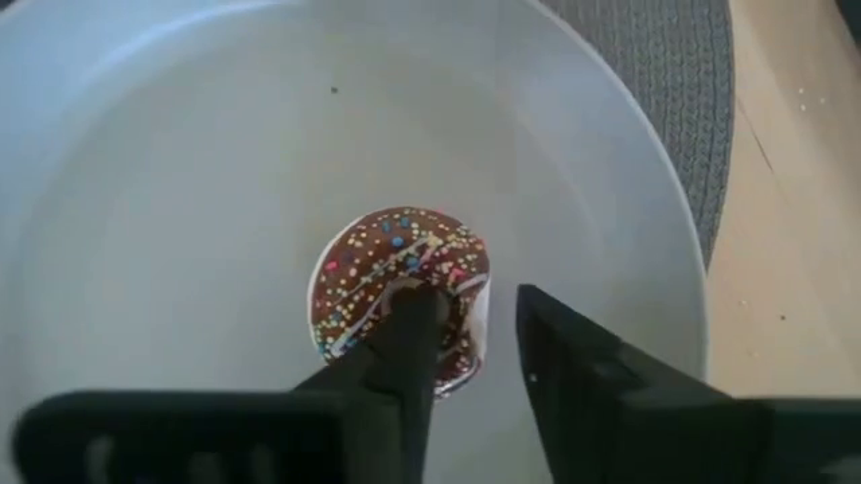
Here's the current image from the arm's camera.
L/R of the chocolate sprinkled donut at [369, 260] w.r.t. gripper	left
